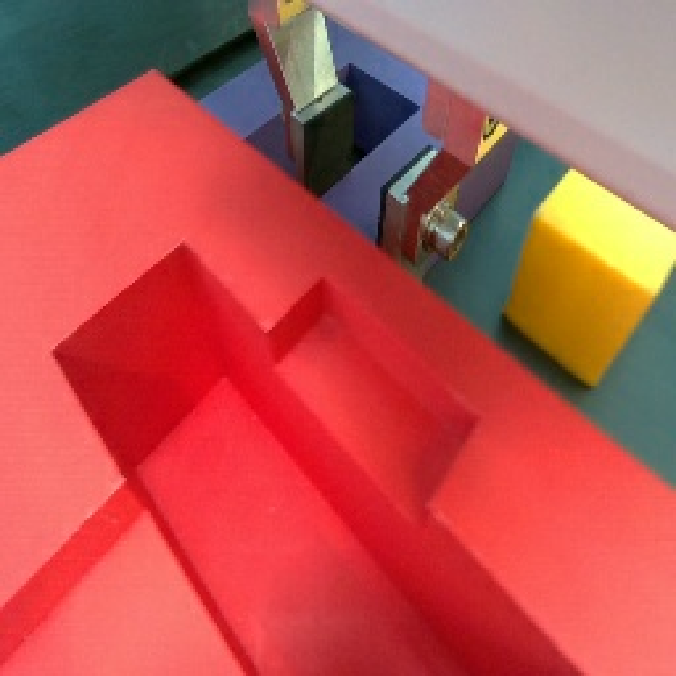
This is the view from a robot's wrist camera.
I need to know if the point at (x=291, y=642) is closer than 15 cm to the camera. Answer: yes
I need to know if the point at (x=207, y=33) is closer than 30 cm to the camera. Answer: yes
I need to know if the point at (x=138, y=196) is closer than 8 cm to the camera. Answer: no
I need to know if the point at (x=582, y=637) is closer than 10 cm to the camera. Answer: yes
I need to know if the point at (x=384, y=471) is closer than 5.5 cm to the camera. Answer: no
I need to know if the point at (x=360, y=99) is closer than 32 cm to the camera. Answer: yes
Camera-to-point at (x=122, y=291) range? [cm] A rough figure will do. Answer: 9
